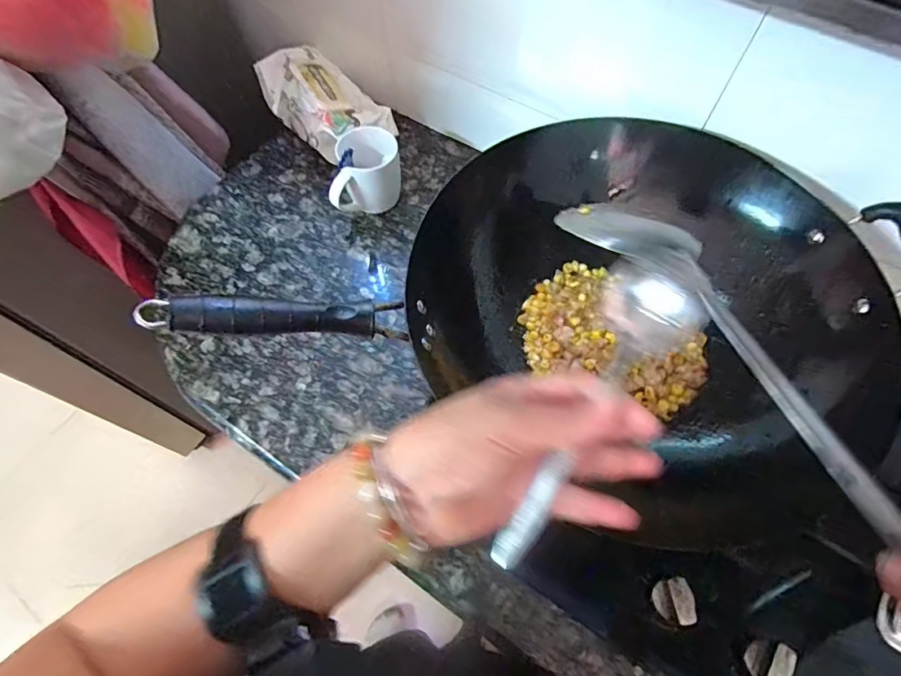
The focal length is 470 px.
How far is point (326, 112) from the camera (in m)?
0.719
